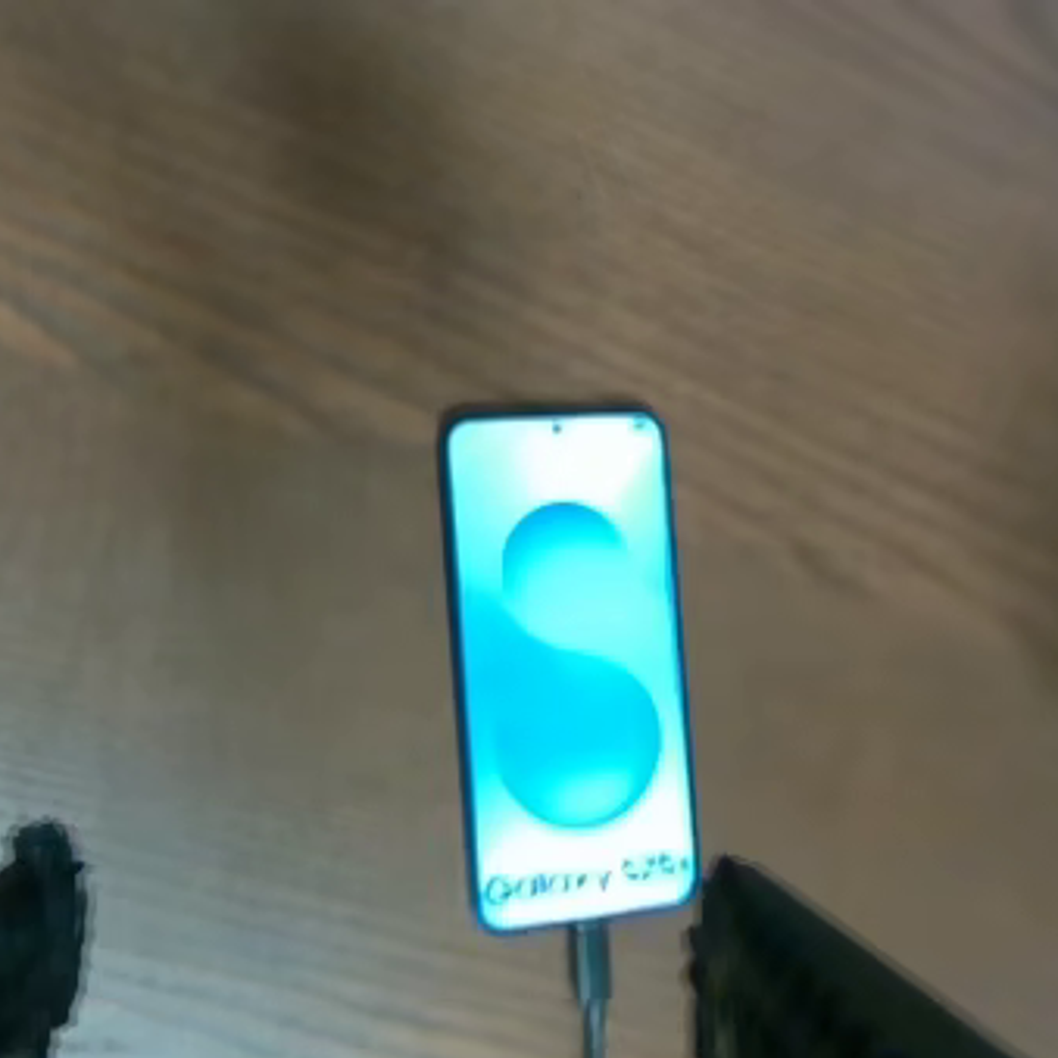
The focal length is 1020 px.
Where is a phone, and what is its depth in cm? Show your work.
Position in the image: (553, 472)
Edges: (549, 407), (588, 918)
Apparent size = √((588 − 549)² + (918 − 407)²) = 512 px
Actual size ≈ 15.8 cm
Depth = focal length × actual size / apparent size = 1020 × 15.8 / 512 = 31.5 cm
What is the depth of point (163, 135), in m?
0.302
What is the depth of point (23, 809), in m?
0.281
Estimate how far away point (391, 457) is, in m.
0.313
